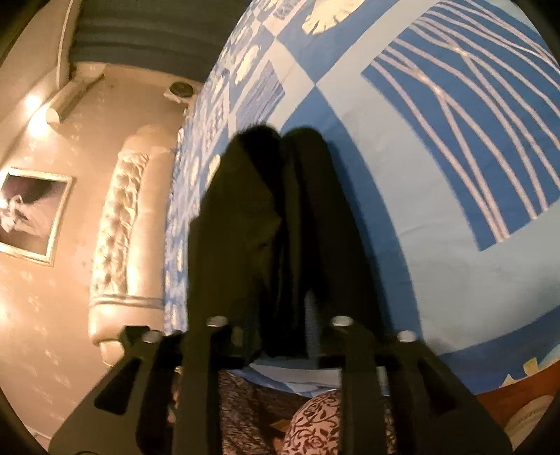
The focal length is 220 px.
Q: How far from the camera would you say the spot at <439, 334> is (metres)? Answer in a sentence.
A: The z-distance from the camera to the spot at <439, 334> is 0.08 m.
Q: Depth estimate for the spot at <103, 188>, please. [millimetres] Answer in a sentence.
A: Seen from the camera, the spot at <103, 188> lies at a depth of 1419 mm.
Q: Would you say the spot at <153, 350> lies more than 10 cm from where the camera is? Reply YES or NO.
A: NO
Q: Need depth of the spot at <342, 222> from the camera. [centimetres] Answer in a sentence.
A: The z-distance from the camera to the spot at <342, 222> is 12 cm.
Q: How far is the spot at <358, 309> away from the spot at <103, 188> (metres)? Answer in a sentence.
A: The distance of the spot at <358, 309> from the spot at <103, 188> is about 2.12 m.
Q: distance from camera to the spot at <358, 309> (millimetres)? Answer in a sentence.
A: Seen from the camera, the spot at <358, 309> lies at a depth of 101 mm.
